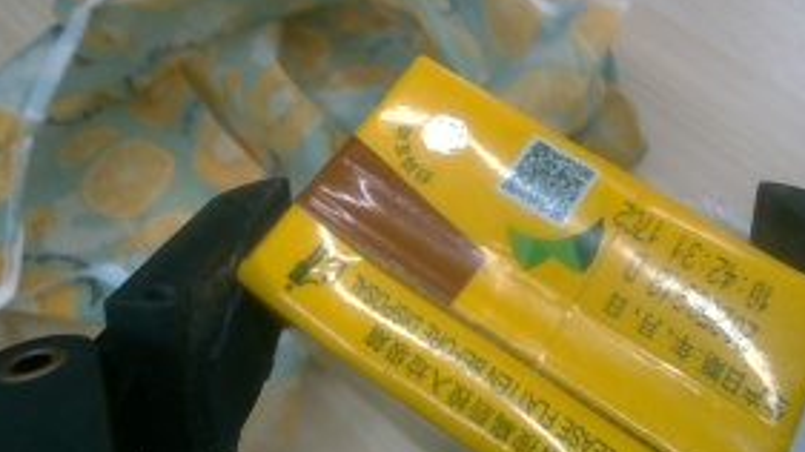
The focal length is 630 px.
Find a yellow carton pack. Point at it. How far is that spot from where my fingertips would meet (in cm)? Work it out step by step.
Where the fingertips would meet: pixel (509, 207), depth ≈ 11.2 cm
Yellow carton pack: pixel (508, 236), depth ≈ 7.2 cm
Ahead = object depth − fingertip depth = 7.2 − 11.2 = -4.0 cm
Right of the fingertips ≈ -0.3 cm
Down from the fingertips ≈ 0.1 cm
Straight-line distance = √(ahead² + right² + down²) = √((-4.0)² + (-0.3)² + 0.1²) = 4.0 cm
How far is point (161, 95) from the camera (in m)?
0.346
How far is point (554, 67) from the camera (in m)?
0.244
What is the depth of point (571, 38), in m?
0.249
